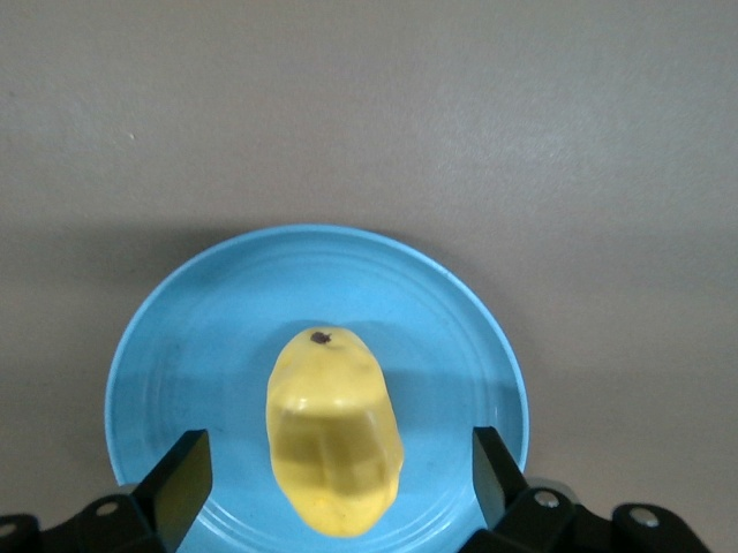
Which is at less depth: the potato at (333, 431) or the blue plate at (209, 335)?
=> the potato
In this picture, how far from the camera is the point at (660, 216) (mm)?
=> ~210 mm
Along the viewing direction, how far away is the point at (251, 66) (mm)?
=> ~202 mm
Can you tell how far the point at (52, 122) is from the camera (mm)?
=> ~208 mm
How much distance separates the camera from the point at (186, 354) (mm)?
=> ~215 mm
What's the distance from my viewpoint to the point at (171, 271) (mm)?
=> ~219 mm
